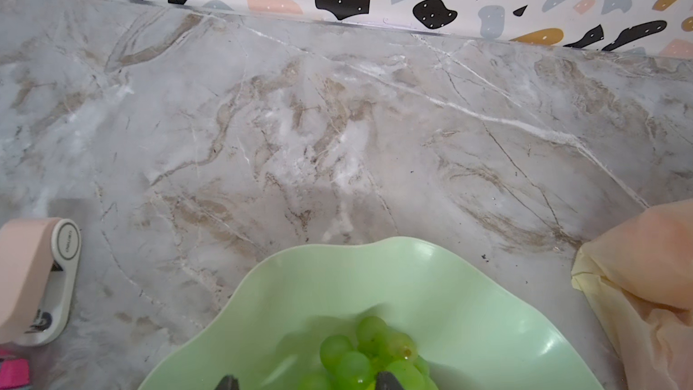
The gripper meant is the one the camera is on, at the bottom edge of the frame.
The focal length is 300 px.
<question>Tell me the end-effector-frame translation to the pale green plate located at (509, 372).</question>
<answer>105 mm to the right / 50 mm down / 44 mm forward</answer>
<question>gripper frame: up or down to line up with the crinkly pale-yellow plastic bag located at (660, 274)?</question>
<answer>down</answer>
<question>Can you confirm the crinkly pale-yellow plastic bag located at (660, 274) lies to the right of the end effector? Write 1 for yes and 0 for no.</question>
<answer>1</answer>
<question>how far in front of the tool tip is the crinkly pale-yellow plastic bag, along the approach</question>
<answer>94 mm</answer>
